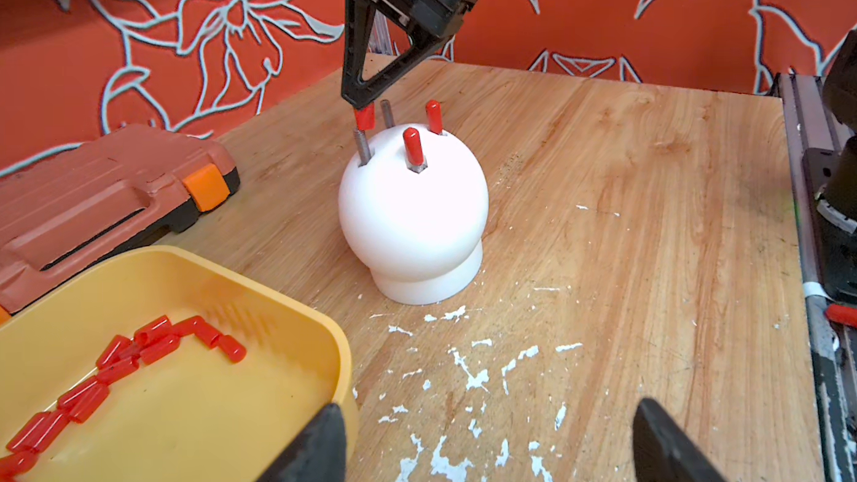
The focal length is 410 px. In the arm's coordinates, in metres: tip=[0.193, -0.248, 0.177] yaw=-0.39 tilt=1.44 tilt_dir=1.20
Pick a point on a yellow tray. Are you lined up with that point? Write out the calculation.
Yellow tray: at (139, 479)
Going straight down, the gripper lands: below the picture
Error right in the picture ≈ -0.227 m
Error up in the picture ≈ 0.062 m
Picture right, in the arm's axes = (cos(yaw), sin(yaw)) = (cos(-0.39), sin(-0.39)) = (0.925, -0.380)
Picture up, in the arm's axes = (-sin(yaw), cos(yaw)) = (0.380, 0.925)
Move = error right × picture right + error up × picture up = -0.227 × (0.925, -0.380) + 0.062 × (0.380, 0.925) = (-0.186, 0.144) m
Goal = tip + move = (0.193, -0.248) + (-0.186, 0.144) = (0.007, -0.104) m
Distance to move = √((-0.186)² + 0.144²) = 0.235 m
Lined up (within 0.02 m)? 0.235 ≥ 0.02, so no
